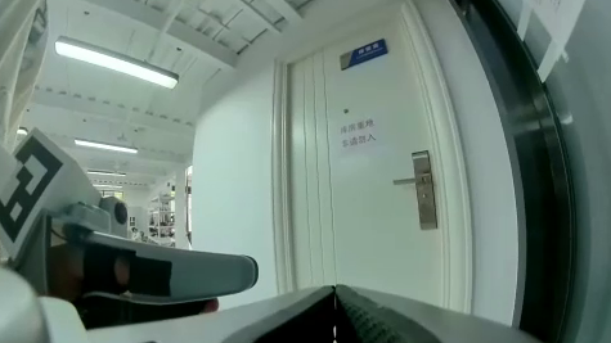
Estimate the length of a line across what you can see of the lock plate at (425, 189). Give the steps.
Actual size ≈ 33.2 cm
Opposite edges: (419, 152), (430, 229)
Size in the image = √((430 - 419)² + (229 - 152)²) = 78 px
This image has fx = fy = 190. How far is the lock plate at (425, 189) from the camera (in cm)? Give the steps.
Distance = focal length · actual size / size in the image = 190 · 33.2 / 78 = 80.9 cm
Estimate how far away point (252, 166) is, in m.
1.361
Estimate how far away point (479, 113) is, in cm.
66.1
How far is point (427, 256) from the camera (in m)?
0.754
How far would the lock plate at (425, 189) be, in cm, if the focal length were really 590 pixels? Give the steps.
Distance = focal length · actual size / size in the image = 590 · 33.2 / 78 = 251.1 cm
